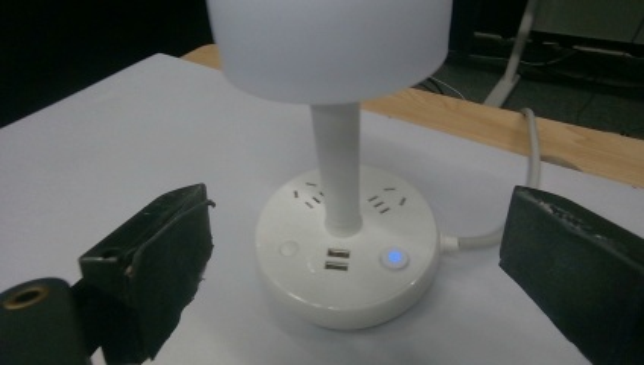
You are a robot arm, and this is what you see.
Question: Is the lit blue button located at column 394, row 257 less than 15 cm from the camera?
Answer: Nope.

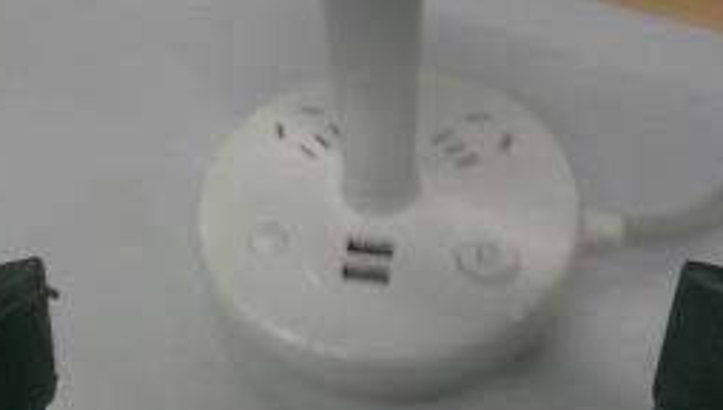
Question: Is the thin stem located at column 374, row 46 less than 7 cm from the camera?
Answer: Nope.

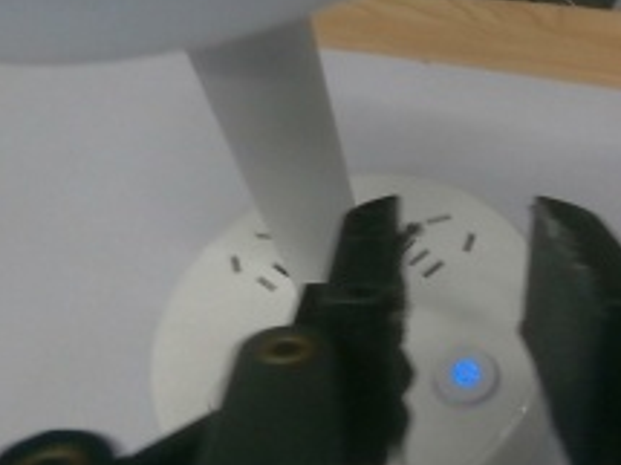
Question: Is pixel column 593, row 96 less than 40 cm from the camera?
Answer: Yep.

